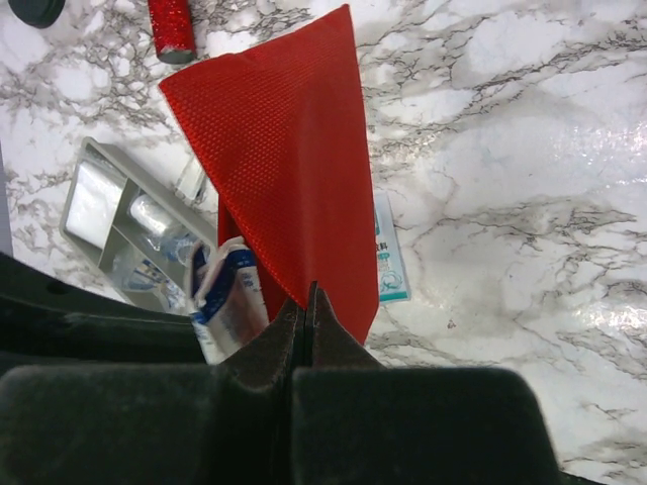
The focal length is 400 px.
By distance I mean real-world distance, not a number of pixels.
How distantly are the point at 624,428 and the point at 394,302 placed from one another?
0.195 metres

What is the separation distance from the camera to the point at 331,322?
0.106m

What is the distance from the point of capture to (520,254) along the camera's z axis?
0.310m

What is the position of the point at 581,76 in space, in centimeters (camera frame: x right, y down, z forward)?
(18.0, -11.9, 27.6)

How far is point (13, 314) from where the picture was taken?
0.155 m

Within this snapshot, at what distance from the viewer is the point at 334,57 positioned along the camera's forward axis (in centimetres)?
15.1

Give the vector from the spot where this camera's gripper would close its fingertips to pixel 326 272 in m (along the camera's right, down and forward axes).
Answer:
(0.006, -0.009, 0.001)

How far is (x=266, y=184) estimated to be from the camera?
0.357 feet

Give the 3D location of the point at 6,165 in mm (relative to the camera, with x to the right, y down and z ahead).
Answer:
(-499, -124, 612)

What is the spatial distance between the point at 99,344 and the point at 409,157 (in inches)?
10.47

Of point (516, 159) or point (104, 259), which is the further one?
point (104, 259)

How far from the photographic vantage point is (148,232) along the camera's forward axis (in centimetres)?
44.8

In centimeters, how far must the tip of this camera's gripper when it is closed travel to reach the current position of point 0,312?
12.2

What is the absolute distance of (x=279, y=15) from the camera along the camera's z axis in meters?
0.371

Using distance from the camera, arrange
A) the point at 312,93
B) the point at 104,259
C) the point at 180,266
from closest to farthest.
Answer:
the point at 312,93, the point at 180,266, the point at 104,259

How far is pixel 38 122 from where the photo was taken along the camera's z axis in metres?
0.560

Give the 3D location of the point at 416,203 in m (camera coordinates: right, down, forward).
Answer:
(0.077, -0.035, 0.340)

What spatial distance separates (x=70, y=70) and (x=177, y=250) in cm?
30.3

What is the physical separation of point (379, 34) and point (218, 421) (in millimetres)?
359

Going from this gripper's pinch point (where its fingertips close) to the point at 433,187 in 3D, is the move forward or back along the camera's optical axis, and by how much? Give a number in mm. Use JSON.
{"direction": "forward", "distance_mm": 183}

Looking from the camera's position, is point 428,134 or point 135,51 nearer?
point 428,134

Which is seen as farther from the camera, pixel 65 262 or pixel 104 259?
pixel 65 262

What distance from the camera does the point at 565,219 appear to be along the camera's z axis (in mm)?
292

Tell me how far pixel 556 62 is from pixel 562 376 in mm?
237

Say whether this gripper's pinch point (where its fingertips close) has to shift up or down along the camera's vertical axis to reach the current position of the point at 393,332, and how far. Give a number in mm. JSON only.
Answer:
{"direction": "down", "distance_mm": 62}

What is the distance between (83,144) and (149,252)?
0.515 feet

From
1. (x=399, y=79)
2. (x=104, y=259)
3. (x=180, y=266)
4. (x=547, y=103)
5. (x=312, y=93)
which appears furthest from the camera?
(x=104, y=259)
